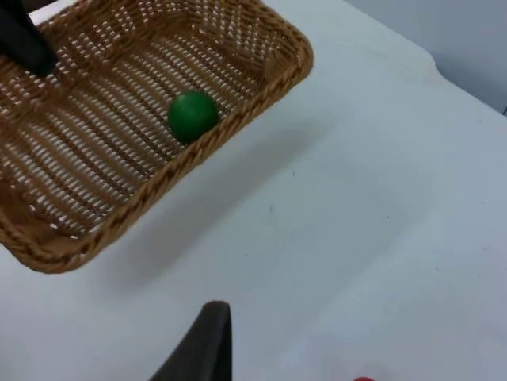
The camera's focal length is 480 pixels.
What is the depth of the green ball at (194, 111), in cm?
45.1
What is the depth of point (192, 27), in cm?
52.6
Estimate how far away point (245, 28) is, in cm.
47.4
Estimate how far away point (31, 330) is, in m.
0.479
